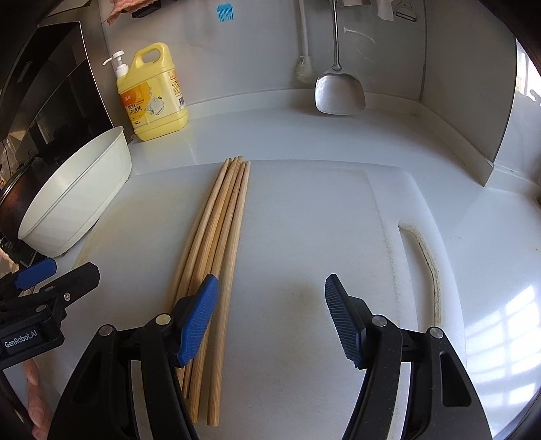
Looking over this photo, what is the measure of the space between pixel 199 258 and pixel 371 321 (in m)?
0.11

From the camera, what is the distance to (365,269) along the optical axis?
0.440ft

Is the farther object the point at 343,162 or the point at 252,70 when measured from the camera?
the point at 252,70

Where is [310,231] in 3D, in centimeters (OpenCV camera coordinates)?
(3.0, 0.0, 16.1)

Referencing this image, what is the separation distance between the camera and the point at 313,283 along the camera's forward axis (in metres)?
0.13

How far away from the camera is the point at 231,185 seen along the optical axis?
0.20m

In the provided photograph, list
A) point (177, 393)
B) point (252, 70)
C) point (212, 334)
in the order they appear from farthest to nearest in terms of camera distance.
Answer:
point (252, 70)
point (212, 334)
point (177, 393)

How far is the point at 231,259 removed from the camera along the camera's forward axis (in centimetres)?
14.6

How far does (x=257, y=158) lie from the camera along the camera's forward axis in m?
0.25

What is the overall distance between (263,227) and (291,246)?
29 mm

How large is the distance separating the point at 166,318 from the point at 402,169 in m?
0.26

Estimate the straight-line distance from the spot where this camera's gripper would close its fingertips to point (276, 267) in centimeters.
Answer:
1.8

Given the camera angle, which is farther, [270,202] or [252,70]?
[252,70]

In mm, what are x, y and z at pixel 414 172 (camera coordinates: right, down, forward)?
(180, -75, 212)

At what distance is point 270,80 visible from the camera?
1.182ft

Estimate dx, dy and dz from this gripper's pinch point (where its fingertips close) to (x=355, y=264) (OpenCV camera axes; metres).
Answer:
(0.058, -0.013, 0.009)

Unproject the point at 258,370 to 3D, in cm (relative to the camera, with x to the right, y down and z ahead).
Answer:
(-0.8, 8.0, 10.1)

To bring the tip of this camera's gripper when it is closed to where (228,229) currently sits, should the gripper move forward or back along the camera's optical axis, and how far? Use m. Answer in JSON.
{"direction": "forward", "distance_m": 0.033}

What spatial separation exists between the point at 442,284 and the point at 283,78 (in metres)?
0.45

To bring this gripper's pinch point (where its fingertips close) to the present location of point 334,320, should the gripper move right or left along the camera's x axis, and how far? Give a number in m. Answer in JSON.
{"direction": "right", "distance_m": 0.030}

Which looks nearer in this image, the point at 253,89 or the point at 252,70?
the point at 252,70

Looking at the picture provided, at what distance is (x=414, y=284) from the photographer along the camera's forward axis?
0.399ft

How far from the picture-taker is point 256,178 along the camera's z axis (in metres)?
0.21

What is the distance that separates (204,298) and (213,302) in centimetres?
1.5

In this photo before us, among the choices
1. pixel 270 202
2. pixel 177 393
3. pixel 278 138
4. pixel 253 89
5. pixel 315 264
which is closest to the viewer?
pixel 177 393

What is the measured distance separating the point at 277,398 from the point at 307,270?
0.284 feet

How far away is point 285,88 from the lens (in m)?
0.37
